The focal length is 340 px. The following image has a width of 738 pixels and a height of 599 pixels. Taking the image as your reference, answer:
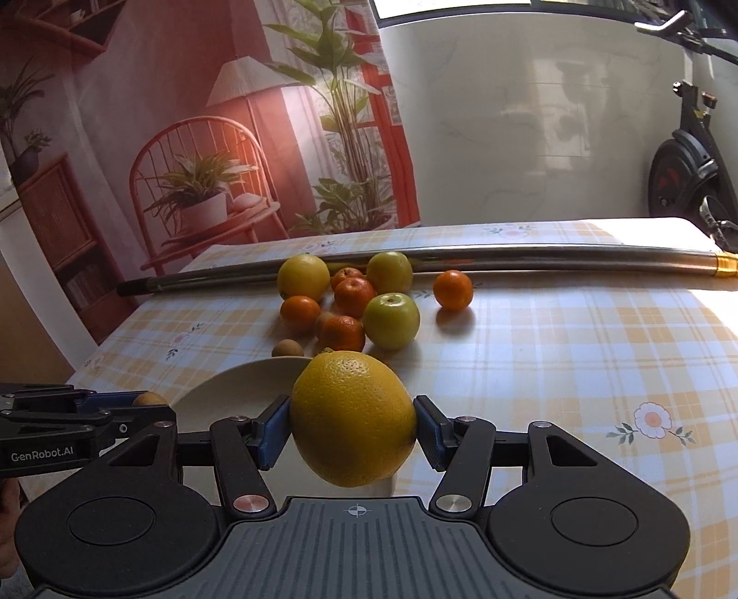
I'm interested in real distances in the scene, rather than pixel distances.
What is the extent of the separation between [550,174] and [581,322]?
4.000ft

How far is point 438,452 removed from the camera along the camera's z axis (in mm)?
94

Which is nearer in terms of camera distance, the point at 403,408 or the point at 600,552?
the point at 600,552

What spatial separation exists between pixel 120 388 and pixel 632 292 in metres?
0.57

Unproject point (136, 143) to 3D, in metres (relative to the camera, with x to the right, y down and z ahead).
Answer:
(-0.596, -0.493, 0.718)

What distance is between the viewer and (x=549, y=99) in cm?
94.2

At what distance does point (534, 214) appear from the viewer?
1255 mm

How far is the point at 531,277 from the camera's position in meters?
0.32

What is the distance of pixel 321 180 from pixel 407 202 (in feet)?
1.10

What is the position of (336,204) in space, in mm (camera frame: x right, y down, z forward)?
(-55, -385, 1080)

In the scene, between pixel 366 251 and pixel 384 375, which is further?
pixel 366 251

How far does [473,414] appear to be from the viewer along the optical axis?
0.703 feet

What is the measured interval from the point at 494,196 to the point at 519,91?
18.23 inches

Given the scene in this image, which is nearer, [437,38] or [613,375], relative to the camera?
[613,375]

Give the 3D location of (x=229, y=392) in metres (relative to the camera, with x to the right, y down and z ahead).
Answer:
(-0.102, 0.058, 0.269)

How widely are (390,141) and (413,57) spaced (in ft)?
1.34

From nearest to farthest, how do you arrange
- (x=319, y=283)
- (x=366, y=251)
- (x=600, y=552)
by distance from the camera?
(x=600, y=552) < (x=319, y=283) < (x=366, y=251)

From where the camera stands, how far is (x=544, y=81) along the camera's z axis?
0.90 meters

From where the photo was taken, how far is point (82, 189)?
0.69 m

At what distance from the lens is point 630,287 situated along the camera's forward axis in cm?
25.8

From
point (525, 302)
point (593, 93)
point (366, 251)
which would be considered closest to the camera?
point (525, 302)

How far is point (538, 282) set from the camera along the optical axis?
306 millimetres

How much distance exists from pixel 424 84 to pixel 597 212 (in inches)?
34.60
